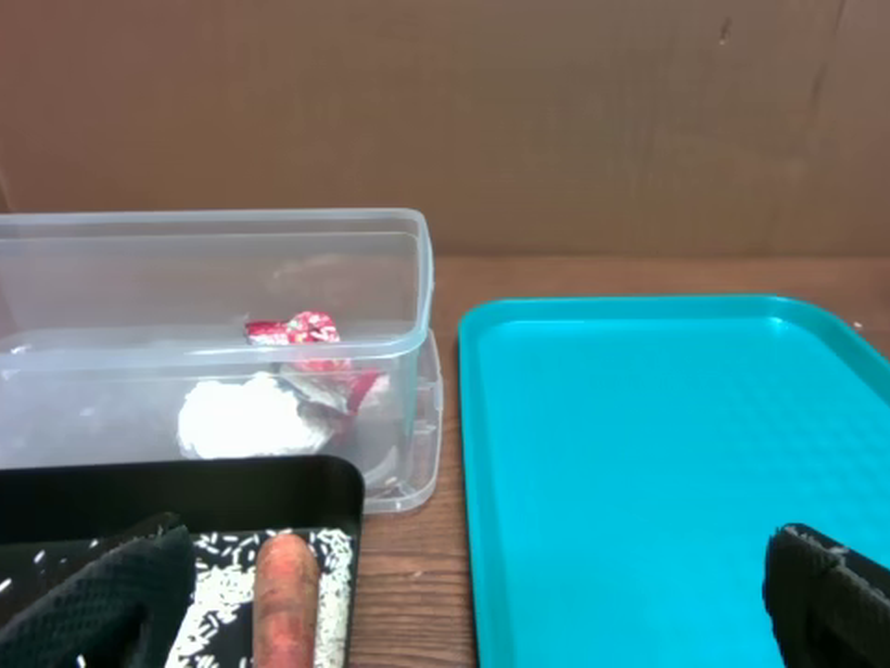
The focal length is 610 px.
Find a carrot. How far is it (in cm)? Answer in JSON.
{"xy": [284, 594], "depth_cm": 24.4}
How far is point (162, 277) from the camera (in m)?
0.430
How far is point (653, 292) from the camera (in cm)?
55.2
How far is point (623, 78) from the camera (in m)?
0.538
